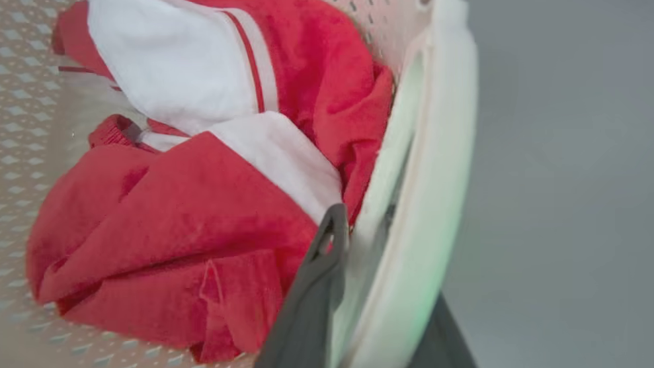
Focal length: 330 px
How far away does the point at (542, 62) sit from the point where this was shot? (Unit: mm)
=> 250 millimeters
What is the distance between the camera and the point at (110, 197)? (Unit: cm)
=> 18.6 centimeters
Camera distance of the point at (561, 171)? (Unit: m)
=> 0.243 meters
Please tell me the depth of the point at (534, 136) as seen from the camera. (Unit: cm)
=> 25.0 centimeters
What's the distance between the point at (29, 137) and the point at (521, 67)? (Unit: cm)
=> 38.1 centimeters
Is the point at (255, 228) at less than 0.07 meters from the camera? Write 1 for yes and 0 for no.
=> 0
